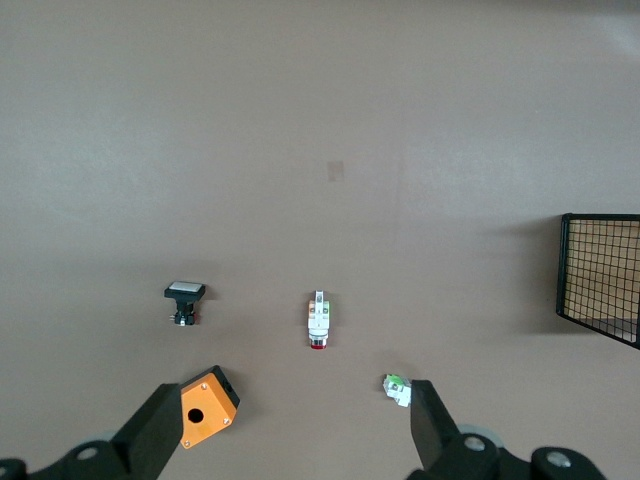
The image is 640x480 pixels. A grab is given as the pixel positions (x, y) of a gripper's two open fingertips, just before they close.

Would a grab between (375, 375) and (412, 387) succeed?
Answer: Yes

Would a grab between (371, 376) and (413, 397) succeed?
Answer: Yes

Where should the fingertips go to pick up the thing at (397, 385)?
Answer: [[378, 391], [410, 377]]

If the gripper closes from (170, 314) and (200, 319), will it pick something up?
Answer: Yes

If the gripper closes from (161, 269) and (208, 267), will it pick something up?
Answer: No

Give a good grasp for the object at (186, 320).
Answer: [[186, 329], [187, 277]]

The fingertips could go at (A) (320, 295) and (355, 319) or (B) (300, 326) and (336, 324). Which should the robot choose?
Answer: B

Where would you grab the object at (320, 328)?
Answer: [[302, 318], [334, 319]]

